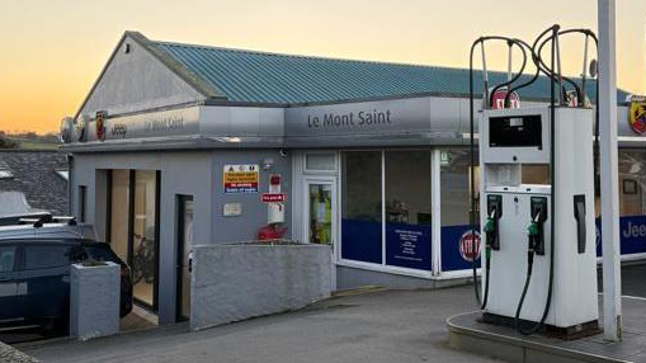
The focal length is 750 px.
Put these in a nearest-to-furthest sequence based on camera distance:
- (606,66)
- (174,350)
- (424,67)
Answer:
(606,66) → (174,350) → (424,67)

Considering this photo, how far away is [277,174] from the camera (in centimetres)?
1501

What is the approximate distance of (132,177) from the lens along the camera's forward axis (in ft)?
65.5

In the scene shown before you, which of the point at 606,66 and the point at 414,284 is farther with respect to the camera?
the point at 414,284

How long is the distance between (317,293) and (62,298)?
4275mm

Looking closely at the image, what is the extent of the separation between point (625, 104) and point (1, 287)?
478 inches

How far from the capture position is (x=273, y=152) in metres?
15.1

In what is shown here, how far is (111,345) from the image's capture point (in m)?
11.6

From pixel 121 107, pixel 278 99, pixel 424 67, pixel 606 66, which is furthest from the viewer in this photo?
pixel 424 67

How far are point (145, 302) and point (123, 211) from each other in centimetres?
331

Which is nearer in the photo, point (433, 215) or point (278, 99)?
point (433, 215)

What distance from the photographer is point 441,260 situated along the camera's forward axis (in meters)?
12.3

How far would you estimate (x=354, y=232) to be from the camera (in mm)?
13837

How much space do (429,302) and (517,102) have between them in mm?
3302

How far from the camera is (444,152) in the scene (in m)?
12.4

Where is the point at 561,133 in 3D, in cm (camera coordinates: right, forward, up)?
(232, 710, 46)

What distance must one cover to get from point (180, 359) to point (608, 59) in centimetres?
580

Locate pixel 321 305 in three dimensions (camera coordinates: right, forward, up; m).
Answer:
(-0.01, 12.44, -2.04)

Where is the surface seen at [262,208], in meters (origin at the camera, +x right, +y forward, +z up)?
(-1.19, 14.89, -0.53)

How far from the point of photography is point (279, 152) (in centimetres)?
1516

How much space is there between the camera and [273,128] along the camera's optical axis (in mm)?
15137

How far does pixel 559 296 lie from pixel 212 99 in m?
9.65

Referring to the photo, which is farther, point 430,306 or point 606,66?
point 430,306
